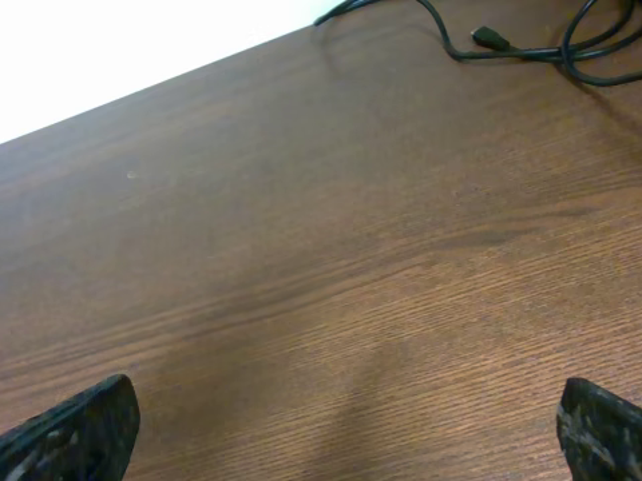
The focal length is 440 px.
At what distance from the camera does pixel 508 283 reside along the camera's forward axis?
23.3 centimetres

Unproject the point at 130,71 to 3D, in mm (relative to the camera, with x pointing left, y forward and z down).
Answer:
(242, 567, -216)

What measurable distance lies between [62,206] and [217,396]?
0.999 feet

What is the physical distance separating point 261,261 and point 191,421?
0.361 feet

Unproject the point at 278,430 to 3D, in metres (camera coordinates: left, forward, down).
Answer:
(0.021, 0.223, 0.097)

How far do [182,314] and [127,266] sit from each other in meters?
0.084

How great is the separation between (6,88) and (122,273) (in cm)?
38.6

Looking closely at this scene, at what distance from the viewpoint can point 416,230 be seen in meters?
0.279

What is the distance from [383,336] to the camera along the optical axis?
0.239 m

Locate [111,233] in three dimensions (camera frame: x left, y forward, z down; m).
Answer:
(0.180, 0.386, -0.006)

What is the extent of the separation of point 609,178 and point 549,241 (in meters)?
0.063

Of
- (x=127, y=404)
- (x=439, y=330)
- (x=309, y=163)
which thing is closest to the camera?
(x=127, y=404)

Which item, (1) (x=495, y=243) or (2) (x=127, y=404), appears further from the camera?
(1) (x=495, y=243)

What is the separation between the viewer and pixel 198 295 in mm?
305

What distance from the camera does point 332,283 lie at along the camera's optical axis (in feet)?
0.898

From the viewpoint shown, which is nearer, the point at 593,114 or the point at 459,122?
the point at 593,114

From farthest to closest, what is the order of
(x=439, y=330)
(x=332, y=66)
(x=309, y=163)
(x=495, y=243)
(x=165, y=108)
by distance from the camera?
(x=165, y=108), (x=332, y=66), (x=309, y=163), (x=495, y=243), (x=439, y=330)

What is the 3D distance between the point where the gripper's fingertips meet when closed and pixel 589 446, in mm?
48

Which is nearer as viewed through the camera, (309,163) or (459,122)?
(459,122)

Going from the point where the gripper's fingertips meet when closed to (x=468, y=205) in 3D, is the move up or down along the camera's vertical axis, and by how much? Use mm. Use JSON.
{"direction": "up", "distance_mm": 58}

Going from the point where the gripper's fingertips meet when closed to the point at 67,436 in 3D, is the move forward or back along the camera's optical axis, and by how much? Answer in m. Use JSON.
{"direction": "back", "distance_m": 0.020}

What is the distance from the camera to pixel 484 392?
0.661ft

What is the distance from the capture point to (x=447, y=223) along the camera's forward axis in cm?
27.4

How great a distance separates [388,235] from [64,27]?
0.484m

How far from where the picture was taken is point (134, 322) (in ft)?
1.008

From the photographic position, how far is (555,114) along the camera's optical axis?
0.307 meters

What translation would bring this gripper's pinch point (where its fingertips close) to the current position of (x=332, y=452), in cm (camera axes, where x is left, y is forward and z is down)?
(0.0, 11.3, 6.7)
